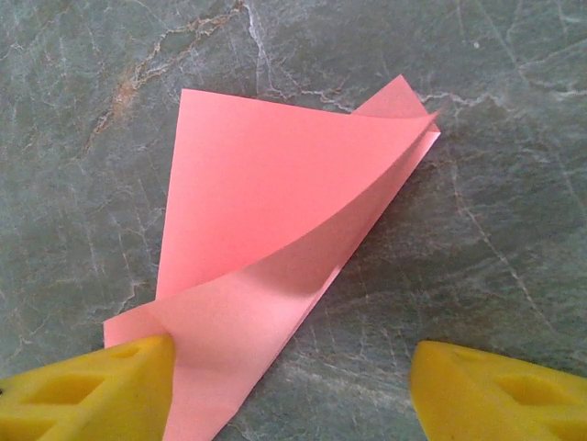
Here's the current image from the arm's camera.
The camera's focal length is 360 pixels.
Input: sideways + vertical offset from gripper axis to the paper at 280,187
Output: Left 5 millimetres / up 35 millimetres.
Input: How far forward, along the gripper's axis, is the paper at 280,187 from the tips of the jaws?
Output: 27 millimetres.
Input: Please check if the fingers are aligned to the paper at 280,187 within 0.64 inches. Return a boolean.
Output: False
